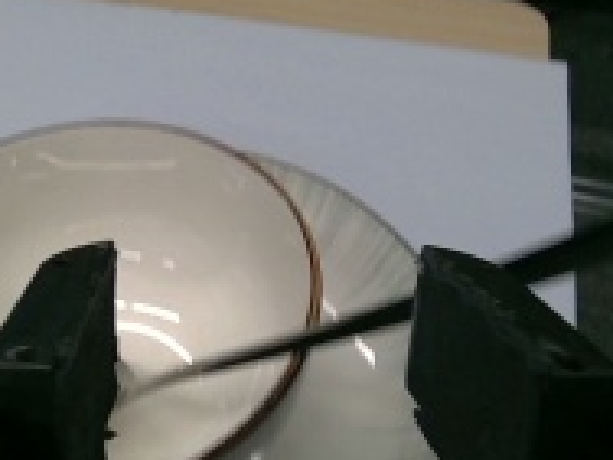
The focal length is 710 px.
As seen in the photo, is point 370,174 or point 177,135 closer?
point 177,135

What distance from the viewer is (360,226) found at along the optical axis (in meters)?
0.230

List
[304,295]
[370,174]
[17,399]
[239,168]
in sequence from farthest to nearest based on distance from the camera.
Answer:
[370,174] → [239,168] → [304,295] → [17,399]

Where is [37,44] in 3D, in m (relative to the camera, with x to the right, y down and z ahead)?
(-0.141, -0.098, 0.356)

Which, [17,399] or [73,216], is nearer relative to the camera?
[17,399]

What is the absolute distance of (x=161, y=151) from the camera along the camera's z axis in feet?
0.656

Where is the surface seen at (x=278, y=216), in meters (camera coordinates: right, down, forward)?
(-0.008, -0.003, 0.185)

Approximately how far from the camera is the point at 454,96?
13.61 inches

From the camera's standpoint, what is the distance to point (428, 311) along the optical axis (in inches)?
3.79

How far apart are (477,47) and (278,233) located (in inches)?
10.85

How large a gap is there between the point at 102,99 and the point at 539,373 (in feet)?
0.955

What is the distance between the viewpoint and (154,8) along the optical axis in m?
0.428

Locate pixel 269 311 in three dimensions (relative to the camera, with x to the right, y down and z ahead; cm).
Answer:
(-1.0, 2.1, 17.9)

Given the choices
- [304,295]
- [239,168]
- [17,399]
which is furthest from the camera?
[239,168]

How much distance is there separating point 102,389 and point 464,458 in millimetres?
44

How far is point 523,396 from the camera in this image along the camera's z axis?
0.075m

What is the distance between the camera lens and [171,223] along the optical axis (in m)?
0.200

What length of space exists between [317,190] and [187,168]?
0.198 feet

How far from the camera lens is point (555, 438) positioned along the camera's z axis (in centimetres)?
7.3

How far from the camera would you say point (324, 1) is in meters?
0.443

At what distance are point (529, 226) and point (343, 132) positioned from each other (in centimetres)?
8.7

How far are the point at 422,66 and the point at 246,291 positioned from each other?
212mm

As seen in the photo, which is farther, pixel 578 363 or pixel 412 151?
pixel 412 151
